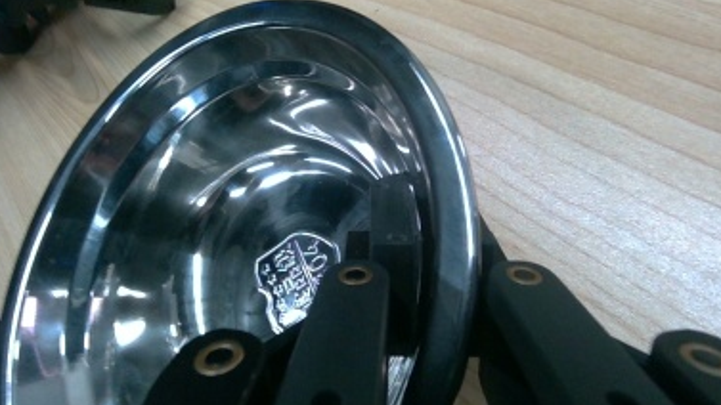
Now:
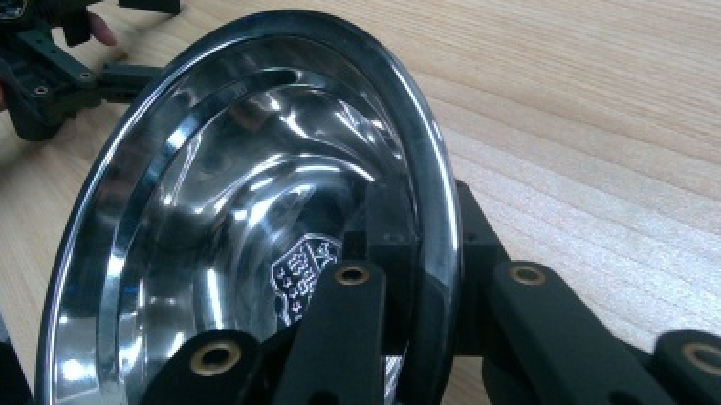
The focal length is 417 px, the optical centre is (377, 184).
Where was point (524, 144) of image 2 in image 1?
[619, 72]
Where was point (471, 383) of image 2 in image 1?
hidden
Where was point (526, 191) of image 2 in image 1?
[620, 134]
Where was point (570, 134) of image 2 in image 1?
[686, 61]
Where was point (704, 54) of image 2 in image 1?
out of view
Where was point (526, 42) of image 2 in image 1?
out of view
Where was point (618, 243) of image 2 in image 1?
out of view
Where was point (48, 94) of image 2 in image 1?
out of view
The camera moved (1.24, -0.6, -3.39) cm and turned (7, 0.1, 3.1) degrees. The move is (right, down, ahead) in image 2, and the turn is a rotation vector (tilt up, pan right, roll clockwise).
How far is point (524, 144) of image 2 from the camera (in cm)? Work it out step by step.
Match in image 1: (619, 72)
Lens distortion: small
With the camera's turn undone = (619, 72) rotated by (-7, -0.1, -3.1) degrees = (607, 113)
Parallax in x = 607 - 524 = 83 px
Pixels from centre = 607 - 377 = 230 px
Depth = (focal length * move right - pixels from centre * move ahead) / parallax = (417 * 1.24 - 230 * (-3.39)) / 83 = (517.08 - (-779.7)) / 83 = 1296.78 / 83 = 15.6 cm
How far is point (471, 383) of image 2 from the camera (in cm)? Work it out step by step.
Match in image 1: hidden, so can't triangulate
Depth by eye: about 12.8 cm
